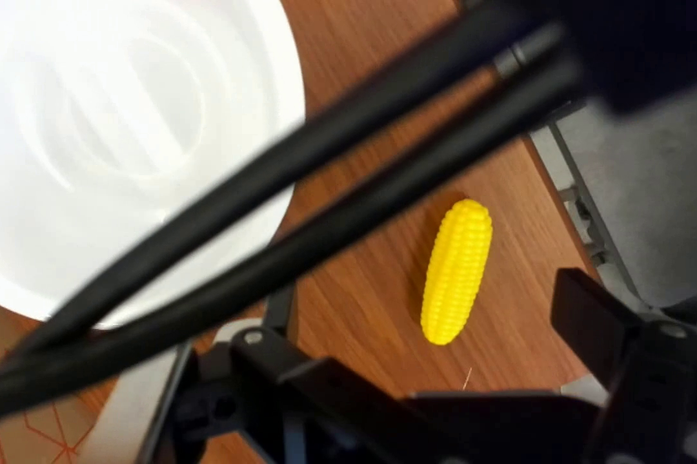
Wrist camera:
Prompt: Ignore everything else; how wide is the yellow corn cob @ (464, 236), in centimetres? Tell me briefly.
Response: A grasp on the yellow corn cob @ (464, 236) requires a jaw opening of about 3.0 centimetres.

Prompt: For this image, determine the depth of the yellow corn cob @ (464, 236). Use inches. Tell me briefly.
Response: The range from the camera to the yellow corn cob @ (464, 236) is 10.4 inches.

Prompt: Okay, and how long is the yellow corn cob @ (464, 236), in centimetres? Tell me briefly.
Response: The longest side of the yellow corn cob @ (464, 236) is approximately 8.8 centimetres.

